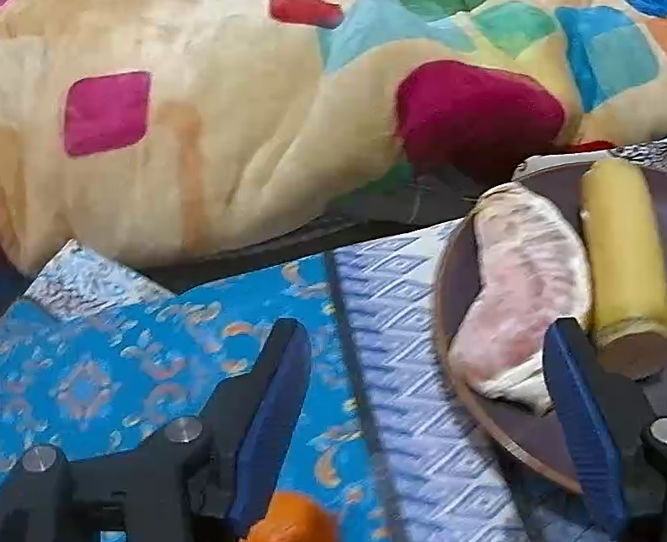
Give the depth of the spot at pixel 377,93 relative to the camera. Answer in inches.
15.1 in

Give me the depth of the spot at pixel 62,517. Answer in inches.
2.6 in

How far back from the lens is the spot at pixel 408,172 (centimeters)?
40.7 cm

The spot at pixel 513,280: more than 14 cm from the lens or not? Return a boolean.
True

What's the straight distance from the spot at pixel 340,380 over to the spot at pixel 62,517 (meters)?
0.162 m

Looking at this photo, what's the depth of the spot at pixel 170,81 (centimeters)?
43.2 cm

